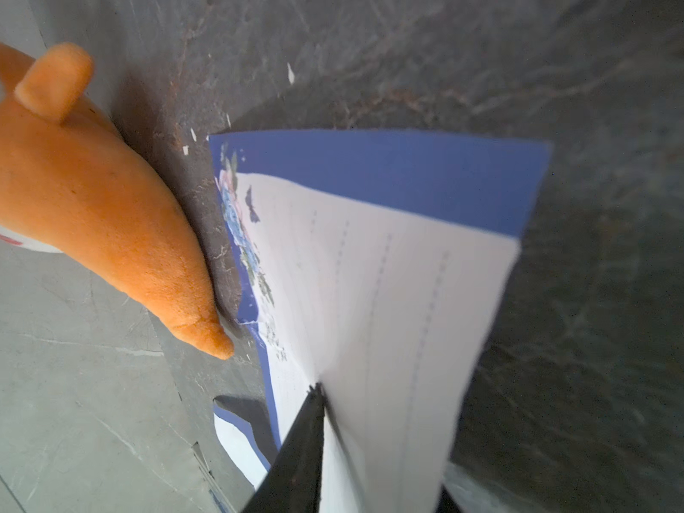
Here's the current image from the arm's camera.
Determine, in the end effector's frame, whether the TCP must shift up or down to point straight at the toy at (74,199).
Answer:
up
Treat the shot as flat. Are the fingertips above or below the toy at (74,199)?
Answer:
below
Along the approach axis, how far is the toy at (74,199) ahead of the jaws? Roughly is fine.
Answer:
~6 cm
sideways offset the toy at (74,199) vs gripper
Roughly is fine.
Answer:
12 cm to the left
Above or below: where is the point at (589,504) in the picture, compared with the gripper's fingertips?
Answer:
below
